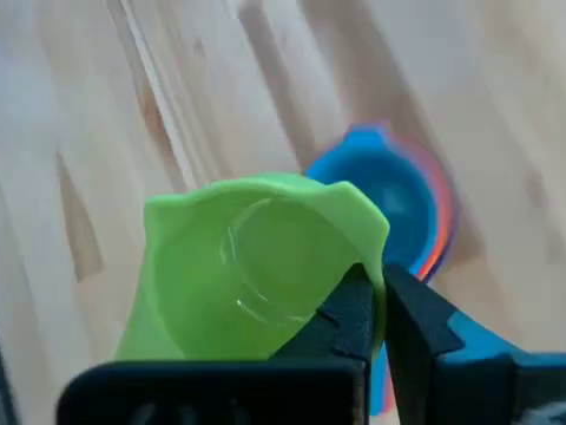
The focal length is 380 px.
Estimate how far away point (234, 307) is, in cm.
12.4
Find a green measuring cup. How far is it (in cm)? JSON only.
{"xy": [258, 240], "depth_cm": 12.3}
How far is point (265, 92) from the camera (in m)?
0.276
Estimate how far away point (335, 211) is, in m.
0.099
